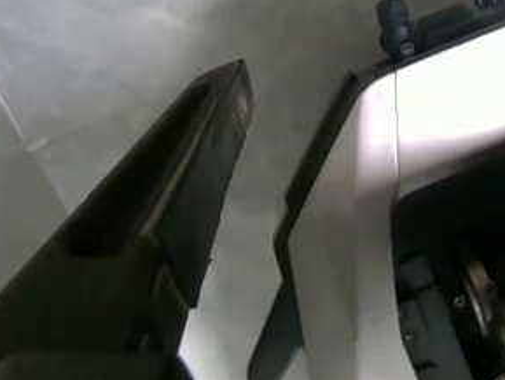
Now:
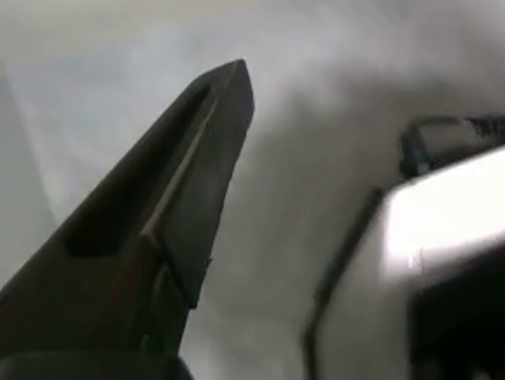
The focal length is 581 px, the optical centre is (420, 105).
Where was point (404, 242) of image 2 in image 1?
[385, 140]
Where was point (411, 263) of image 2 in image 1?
[394, 164]
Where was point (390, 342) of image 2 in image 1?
[369, 255]
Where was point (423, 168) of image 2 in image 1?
[408, 50]
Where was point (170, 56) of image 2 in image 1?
out of view
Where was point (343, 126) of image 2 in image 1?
out of view
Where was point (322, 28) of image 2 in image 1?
out of view
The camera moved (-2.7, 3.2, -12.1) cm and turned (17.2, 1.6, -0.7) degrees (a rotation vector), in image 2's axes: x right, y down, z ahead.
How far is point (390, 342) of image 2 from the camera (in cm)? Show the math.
In image 1: (369, 255)
Lens distortion: small
Without the rotation = (369, 255) rotated by (-17.2, -1.6, 0.7) degrees = (341, 463)
Shift in y = 463 - 342 = 121 px
Pixels from centre = 463 - 105 = 358 px
Depth = (focal length * move down - pixels from centre * move ahead) / shift = (581 * 3.2 - 358 * (-12.1)) / 121 = (1859.2 - (-4331.8)) / 121 = 6191 / 121 = 51.2 cm
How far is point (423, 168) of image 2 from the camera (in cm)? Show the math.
In image 1: (408, 50)
Lens distortion: small
Without the rotation = (408, 50) rotated by (-17.2, -1.6, 0.7) degrees = (391, 226)
Shift in y = 226 - 168 = 58 px
Pixels from centre = 226 - 105 = 121 px
Depth = (focal length * move down - pixels from centre * move ahead) / shift = (581 * 3.2 - 121 * (-12.1)) / 58 = (1859.2 - (-1464.1)) / 58 = 3323.3 / 58 = 57.3 cm
